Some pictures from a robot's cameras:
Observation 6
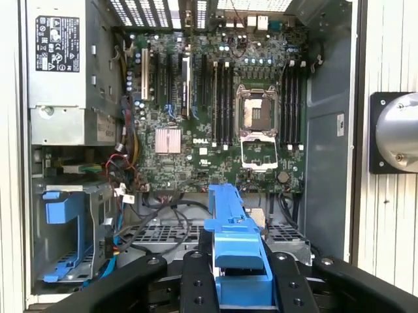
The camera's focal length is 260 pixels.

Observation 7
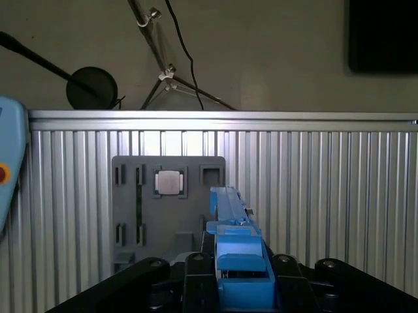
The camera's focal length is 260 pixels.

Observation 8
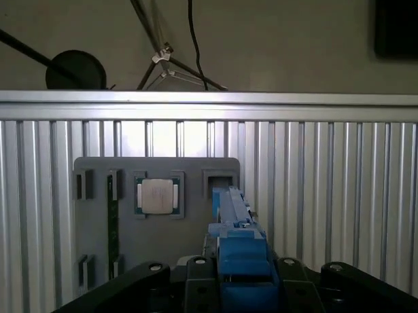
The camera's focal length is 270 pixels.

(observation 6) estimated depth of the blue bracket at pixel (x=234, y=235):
11 centimeters
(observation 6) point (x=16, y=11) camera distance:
30 centimeters
